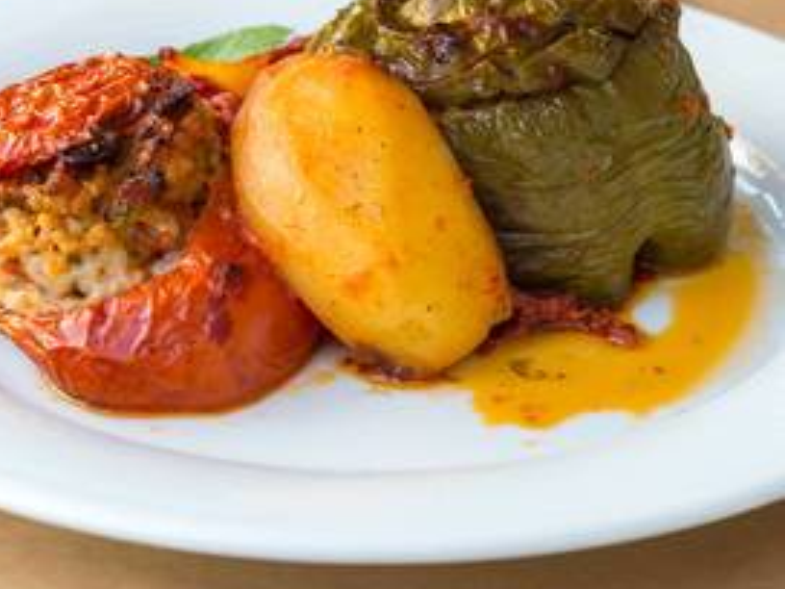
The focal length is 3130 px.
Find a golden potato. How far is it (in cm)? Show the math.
Location: (367, 212)
Endpoints: (272, 67), (463, 356)
Apparent size = sqrt((463 - 272)^2 + (356 - 67)^2) = 346 px
True size: about 7.4 cm
Depth = focal length * true size / apparent size = 3130 * 7.4 / 346 = 66.9 cm
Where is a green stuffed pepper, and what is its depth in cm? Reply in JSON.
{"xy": [561, 111], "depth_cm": 68.1}
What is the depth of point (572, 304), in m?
0.693
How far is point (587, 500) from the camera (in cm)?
61.5
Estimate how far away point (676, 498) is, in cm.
61.5
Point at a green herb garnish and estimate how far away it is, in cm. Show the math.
Location: (238, 44)
Endpoints: (183, 53), (290, 33)
Apparent size = sqrt((290 - 183)^2 + (53 - 33)^2) = 109 px
True size: about 2.6 cm
Depth = focal length * true size / apparent size = 3130 * 2.6 / 109 = 74.7 cm
